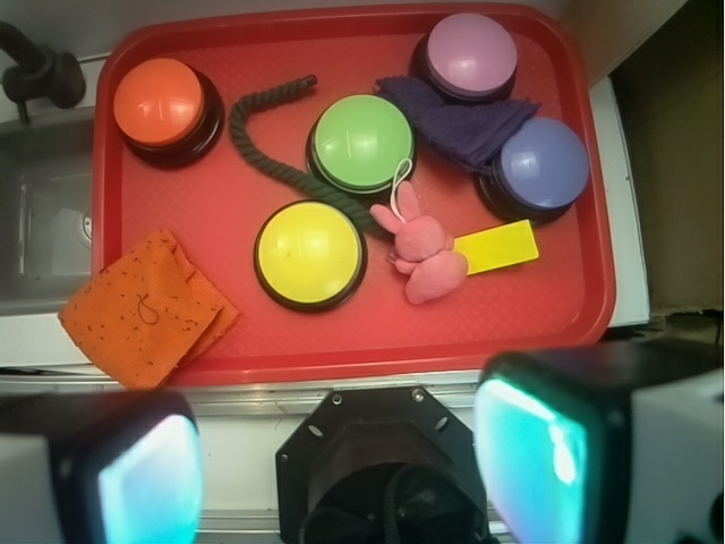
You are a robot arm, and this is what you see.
Where along the depth axis is the pink button at (471, 52), counting from the camera? -> 272 millimetres
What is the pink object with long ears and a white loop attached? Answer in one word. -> Bunny
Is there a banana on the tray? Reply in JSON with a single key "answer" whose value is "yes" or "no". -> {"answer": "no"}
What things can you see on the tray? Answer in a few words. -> Five buttons, two cloths, a rope, a plush bunny, a yellow block
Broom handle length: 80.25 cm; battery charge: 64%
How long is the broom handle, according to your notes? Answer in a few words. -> 80.25 cm
What's the distance to point (411, 358) from the camera position? -> 285 millimetres
Straight-line distance, point (382, 99) to point (90, 44)? -> 263 millimetres
Judging from the image, how far is point (212, 393) from the pink button at (471, 52)? -> 328 millimetres
